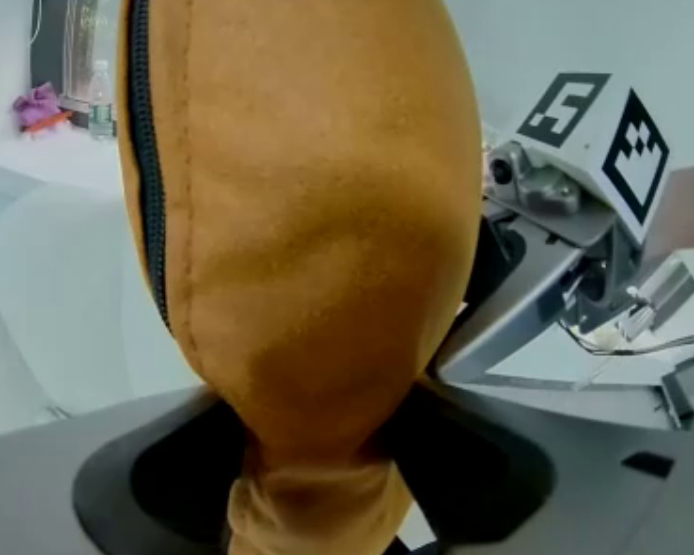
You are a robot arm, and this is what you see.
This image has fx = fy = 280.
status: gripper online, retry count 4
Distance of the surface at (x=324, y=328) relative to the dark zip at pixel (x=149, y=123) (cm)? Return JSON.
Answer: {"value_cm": 6.2}
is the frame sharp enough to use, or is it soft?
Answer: It's a bit soft overall, but the main shapes are still easy to make out.
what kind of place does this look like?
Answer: It looks like an indoor workspace with pale surfaces and some equipment around.
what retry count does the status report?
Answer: 4
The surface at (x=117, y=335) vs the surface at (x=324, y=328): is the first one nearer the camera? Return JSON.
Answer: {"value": false}
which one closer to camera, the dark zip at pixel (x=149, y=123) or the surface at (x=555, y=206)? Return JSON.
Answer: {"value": "dark zip at pixel (x=149, y=123)"}
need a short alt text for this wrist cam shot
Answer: Tan zippered item held close to camera
